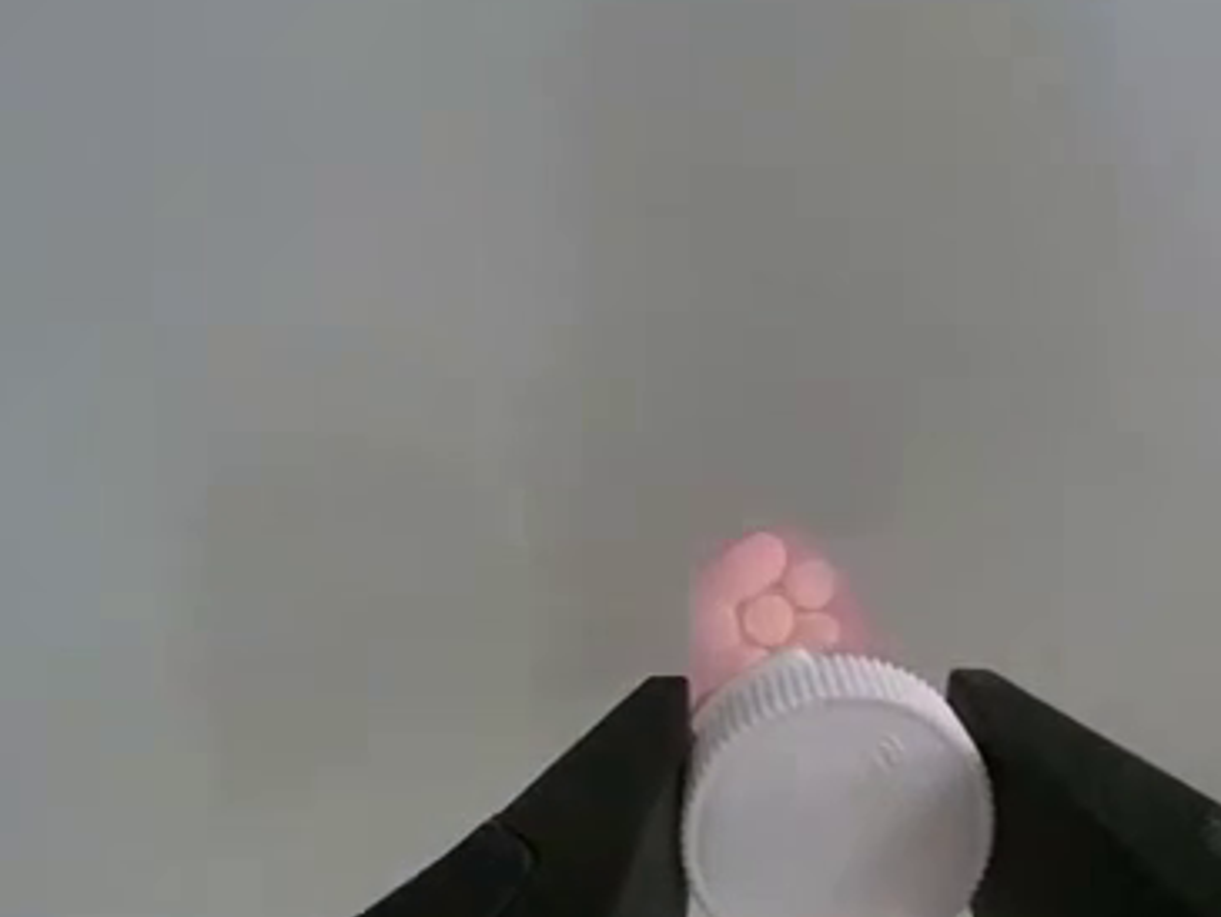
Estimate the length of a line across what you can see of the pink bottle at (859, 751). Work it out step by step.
Actual size ≈ 2.3 cm
Endpoints: (694, 751), (975, 751)
Apparent size = 975 − 694 = 281 px
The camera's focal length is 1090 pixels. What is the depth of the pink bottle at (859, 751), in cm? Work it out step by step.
Distance from the camera = focal length × actual size / apparent size = 1090 × 2.3 / 281 = 8.9 cm
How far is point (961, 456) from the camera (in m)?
0.16
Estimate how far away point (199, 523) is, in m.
0.15
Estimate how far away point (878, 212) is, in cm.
15.3
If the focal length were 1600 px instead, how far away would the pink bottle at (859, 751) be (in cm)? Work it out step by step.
Distance from the camera = focal length × actual size / apparent size = 1600 × 2.3 / 281 = 13.1 cm
